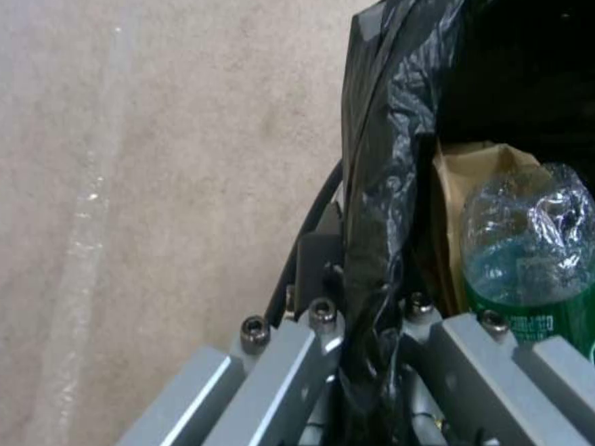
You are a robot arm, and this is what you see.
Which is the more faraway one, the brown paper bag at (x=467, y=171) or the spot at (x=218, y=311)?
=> The spot at (x=218, y=311)
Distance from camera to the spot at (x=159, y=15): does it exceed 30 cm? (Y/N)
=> Y
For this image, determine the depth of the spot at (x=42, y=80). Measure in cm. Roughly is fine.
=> 57 cm
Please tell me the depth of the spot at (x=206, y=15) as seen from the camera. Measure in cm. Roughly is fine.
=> 64 cm
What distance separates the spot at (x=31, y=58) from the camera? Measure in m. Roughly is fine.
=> 0.58 m
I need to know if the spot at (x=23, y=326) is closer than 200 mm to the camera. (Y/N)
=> N
